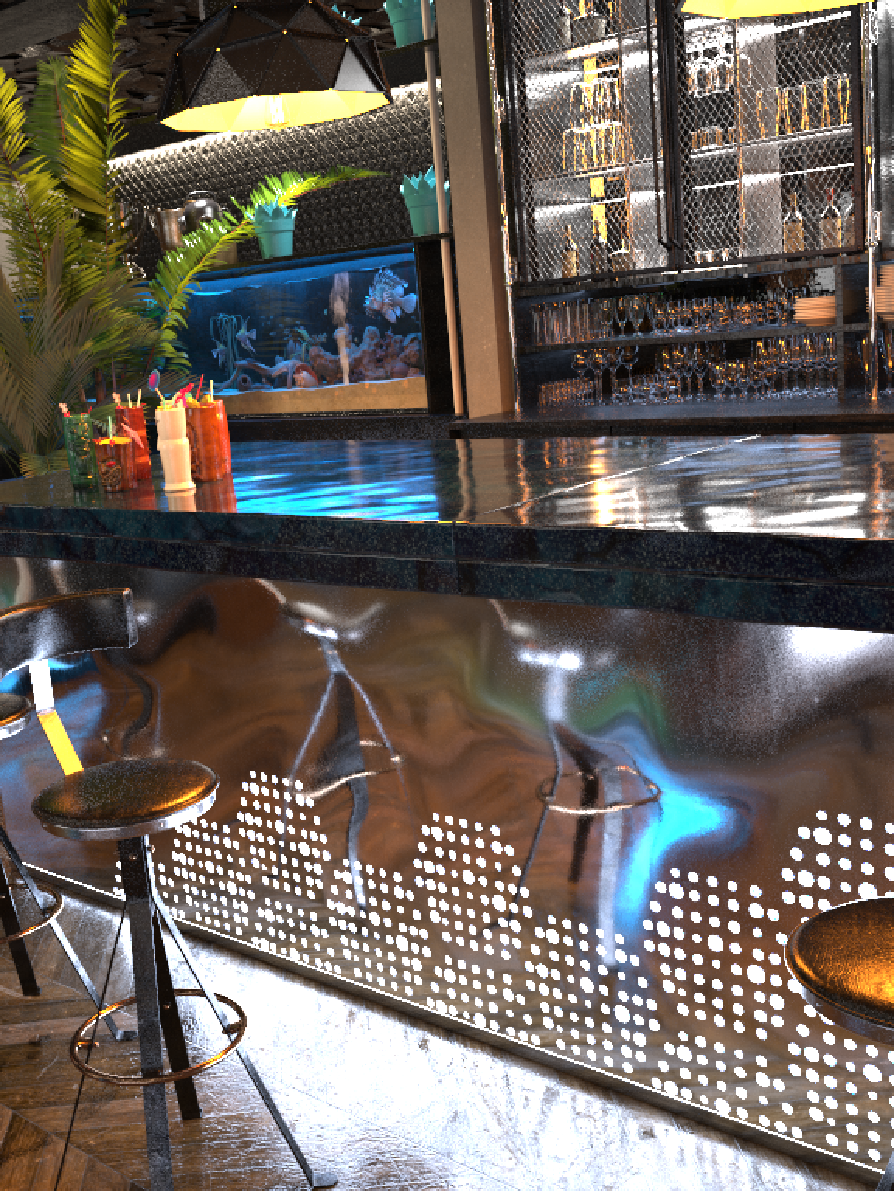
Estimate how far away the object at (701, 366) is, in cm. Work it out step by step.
Endpoints: (699, 341), (700, 397)
Real span ≈ 22.6 cm
Span in the image = √((700 − 699)² + (397 − 341)²) = 56 px
Focal length ≈ 1380 px
Distance = focal length × real span / span in the image = 1380 × 22.6 / 56 = 556.9 cm
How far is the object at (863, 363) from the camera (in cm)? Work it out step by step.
Endpoints: (861, 332), (865, 399)
Real span ≈ 24.4 cm
Span in the image = √((865 − 861)² + (399 − 332)²) = 67 px
Distance = focal length × real span / span in the image = 1380 × 24.4 / 67 = 502.6 cm
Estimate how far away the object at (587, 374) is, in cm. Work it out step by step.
Endpoints: (589, 350), (587, 402)
Real span ≈ 22.5 cm
Span in the image = √((589 − 587)² + (402 − 350)²) = 52 px
Distance = focal length × real span / span in the image = 1380 × 22.5 / 52 = 597.1 cm
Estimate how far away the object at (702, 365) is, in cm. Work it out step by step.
Endpoints: (701, 341), (700, 396)
Real span ≈ 22.8 cm
Span in the image = √((701 − 700)² + (396 − 341)²) = 55 px
Distance = focal length × real span / span in the image = 1380 × 22.8 / 55 = 572.1 cm
